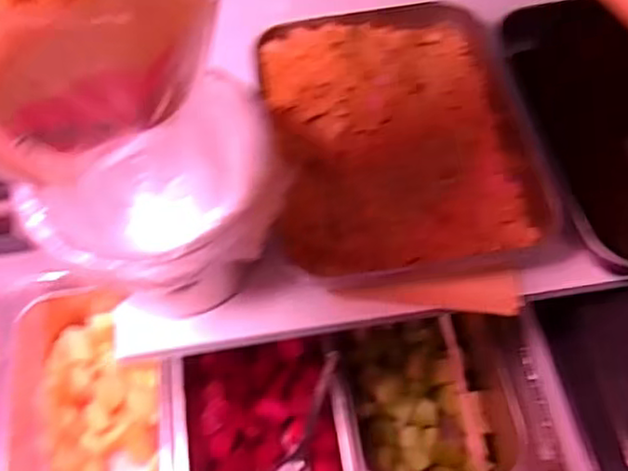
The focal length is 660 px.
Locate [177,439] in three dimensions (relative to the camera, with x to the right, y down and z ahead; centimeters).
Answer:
(-12.4, 18.4, 59.9)

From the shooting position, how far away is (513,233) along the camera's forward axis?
47.8cm

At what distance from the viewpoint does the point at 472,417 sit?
668mm

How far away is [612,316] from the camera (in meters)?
0.52

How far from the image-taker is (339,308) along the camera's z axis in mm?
488

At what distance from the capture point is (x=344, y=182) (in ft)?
1.67

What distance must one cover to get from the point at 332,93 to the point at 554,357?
29.1 centimetres

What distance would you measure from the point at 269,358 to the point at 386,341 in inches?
4.94

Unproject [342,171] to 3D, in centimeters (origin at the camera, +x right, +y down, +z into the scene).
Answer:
(2.2, -5.0, 51.8)

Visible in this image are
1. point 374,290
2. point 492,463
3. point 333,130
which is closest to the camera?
point 374,290

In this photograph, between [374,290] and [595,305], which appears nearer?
[374,290]

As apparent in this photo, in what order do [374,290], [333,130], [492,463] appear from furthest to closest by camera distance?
1. [492,463]
2. [333,130]
3. [374,290]

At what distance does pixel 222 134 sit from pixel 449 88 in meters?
0.21

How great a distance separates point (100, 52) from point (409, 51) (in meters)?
0.39

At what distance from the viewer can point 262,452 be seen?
2.187ft

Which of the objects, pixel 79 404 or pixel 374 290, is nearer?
pixel 374 290

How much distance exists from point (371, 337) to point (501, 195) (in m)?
0.26

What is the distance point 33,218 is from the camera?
1.303 feet

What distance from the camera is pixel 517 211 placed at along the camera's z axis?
1.611 feet

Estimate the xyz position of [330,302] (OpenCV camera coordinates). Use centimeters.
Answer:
(1.2, 4.9, 48.8)

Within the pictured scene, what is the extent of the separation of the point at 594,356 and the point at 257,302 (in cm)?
27.1

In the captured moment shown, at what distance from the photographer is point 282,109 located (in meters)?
0.53

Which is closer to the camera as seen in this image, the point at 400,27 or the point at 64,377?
the point at 400,27
